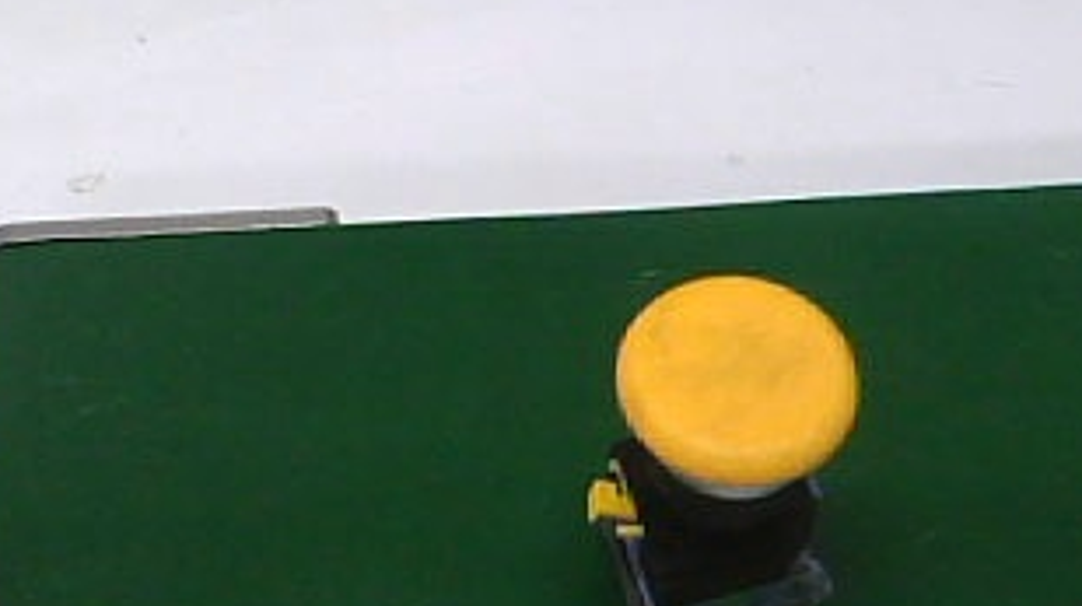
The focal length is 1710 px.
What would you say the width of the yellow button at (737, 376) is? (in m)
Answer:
0.037 m
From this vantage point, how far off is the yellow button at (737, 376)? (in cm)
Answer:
27.1 cm
